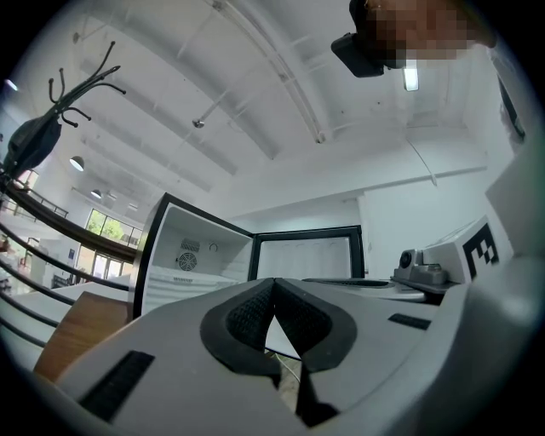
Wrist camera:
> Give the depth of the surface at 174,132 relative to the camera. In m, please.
2.37
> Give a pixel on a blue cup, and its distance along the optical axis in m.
no blue cup visible
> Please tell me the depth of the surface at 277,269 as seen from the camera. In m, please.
0.50
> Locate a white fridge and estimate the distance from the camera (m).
195,258, 0.56 m
